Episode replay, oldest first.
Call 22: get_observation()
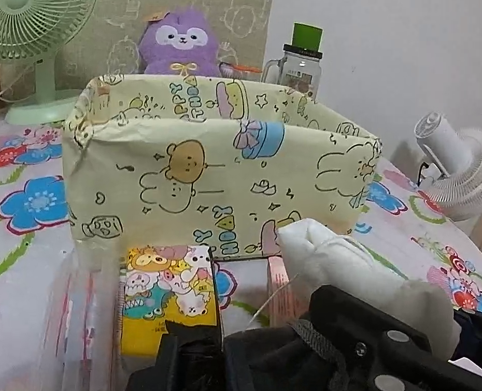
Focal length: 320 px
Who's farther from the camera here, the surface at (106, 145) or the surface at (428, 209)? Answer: The surface at (428, 209)
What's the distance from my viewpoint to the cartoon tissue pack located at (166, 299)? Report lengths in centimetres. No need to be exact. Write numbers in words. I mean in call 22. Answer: Fifteen centimetres
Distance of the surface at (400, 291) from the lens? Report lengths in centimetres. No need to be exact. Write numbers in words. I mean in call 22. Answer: Ten centimetres
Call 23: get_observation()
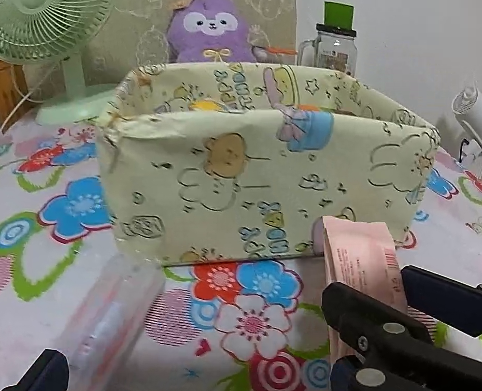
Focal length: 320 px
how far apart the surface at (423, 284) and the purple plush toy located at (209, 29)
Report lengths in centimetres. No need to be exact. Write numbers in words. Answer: Fifty centimetres
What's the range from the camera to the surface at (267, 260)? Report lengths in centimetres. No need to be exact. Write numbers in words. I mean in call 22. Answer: Twenty-two centimetres
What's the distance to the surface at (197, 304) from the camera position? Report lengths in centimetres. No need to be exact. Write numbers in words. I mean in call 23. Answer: Seventeen centimetres
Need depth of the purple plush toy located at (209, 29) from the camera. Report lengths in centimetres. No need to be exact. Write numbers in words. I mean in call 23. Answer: Forty-eight centimetres
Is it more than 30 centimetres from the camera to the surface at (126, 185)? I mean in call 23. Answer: No
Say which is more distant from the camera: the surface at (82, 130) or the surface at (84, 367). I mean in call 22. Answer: The surface at (82, 130)
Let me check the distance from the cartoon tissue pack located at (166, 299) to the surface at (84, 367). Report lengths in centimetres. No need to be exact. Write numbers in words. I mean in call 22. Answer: Five centimetres
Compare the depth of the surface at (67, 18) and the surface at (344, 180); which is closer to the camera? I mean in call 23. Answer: The surface at (344, 180)
